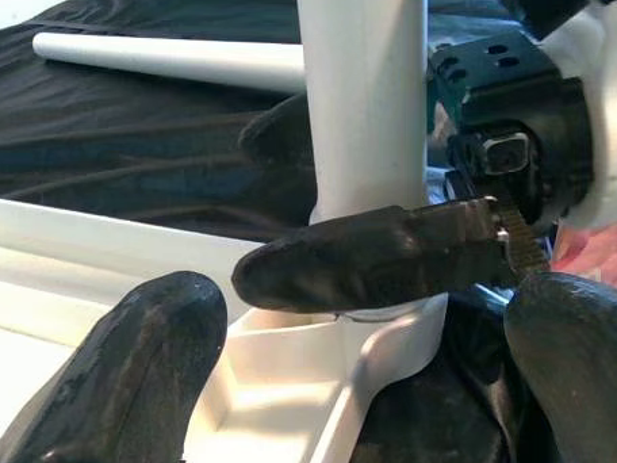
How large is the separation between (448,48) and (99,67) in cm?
43.5

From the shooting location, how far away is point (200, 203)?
0.314 meters

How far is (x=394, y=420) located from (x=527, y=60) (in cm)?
12.6

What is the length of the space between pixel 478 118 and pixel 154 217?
20.2cm

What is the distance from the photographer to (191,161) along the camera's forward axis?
1.164ft

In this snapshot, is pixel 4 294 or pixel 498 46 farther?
pixel 4 294

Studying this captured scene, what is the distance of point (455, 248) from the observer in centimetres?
15.1

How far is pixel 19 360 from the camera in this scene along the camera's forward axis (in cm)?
21.9

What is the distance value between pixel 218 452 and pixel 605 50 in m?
0.163

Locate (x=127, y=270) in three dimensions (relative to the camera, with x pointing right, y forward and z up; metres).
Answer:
(-0.083, 0.251, -0.018)

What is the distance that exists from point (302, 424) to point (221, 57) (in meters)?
0.330

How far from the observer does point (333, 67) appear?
159 millimetres

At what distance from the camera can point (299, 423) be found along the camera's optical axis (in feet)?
0.579

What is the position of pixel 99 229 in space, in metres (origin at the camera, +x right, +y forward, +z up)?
(-0.094, 0.248, 0.001)

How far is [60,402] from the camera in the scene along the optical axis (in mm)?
62

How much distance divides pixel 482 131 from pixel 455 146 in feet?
0.044

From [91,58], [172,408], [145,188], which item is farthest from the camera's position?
[91,58]

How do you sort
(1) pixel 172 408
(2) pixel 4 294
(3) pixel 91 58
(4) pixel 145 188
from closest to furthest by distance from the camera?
(1) pixel 172 408
(2) pixel 4 294
(4) pixel 145 188
(3) pixel 91 58

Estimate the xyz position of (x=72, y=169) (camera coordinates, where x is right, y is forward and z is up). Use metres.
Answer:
(-0.155, 0.363, 0.040)

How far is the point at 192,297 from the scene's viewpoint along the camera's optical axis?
88 millimetres

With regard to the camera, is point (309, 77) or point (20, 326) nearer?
point (309, 77)

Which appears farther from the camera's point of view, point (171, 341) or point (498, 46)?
point (498, 46)

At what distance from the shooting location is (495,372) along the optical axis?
0.200m
